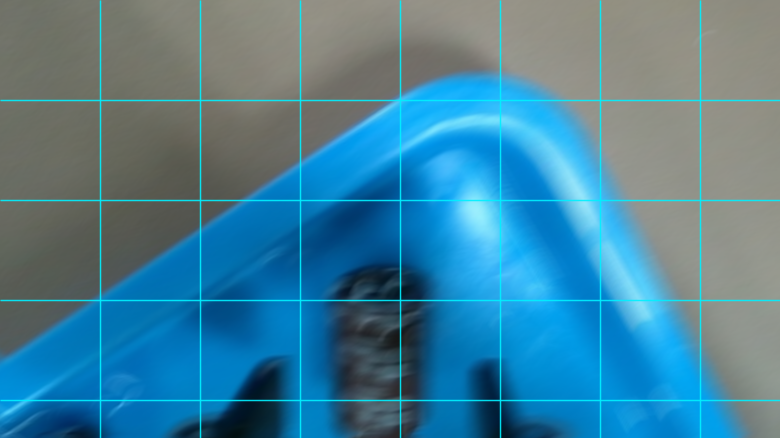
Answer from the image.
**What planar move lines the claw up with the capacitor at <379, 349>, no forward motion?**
Needs 0.1 in right and 0.9 in up to point at the capacitor at <379, 349>.

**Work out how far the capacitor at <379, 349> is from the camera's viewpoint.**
Close to 5.8 in.

